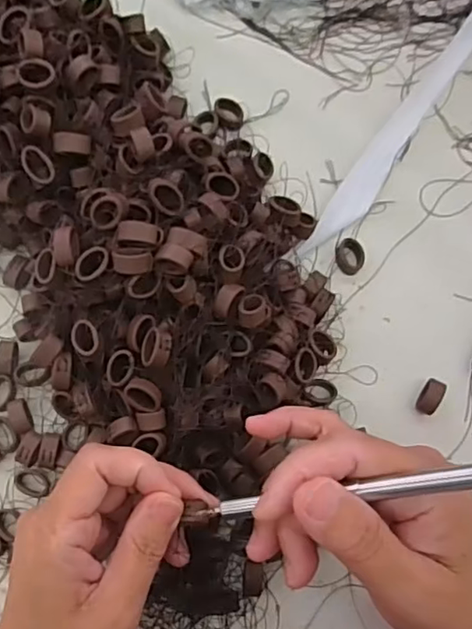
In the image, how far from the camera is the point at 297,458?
222 mm

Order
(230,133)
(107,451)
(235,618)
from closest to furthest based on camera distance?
(107,451), (235,618), (230,133)

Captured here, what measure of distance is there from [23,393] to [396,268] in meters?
0.24

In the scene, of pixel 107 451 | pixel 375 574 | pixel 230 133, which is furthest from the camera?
pixel 230 133

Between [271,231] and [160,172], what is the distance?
7.1cm

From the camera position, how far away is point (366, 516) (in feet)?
0.68

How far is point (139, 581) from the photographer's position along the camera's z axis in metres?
0.24

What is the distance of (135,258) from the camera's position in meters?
0.32

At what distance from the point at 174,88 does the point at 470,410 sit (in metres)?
0.27

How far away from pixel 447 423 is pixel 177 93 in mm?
266

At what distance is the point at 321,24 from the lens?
0.44m

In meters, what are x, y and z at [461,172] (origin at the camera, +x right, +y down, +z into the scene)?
(0.141, -0.084, 0.410)

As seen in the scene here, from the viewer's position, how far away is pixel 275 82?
42.1 centimetres

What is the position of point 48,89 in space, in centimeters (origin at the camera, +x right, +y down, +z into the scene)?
(-10.4, -11.8, 34.1)

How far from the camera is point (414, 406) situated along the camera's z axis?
360 mm

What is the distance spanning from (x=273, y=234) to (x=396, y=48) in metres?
0.17

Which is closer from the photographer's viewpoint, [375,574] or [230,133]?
[375,574]

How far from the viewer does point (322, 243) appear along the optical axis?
0.38 metres

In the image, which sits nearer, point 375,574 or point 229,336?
point 375,574

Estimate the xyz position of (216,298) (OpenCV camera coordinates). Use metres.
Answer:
(-0.012, -0.006, 0.328)

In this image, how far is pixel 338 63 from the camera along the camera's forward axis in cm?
42.8

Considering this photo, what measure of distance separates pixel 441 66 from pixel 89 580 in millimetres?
369
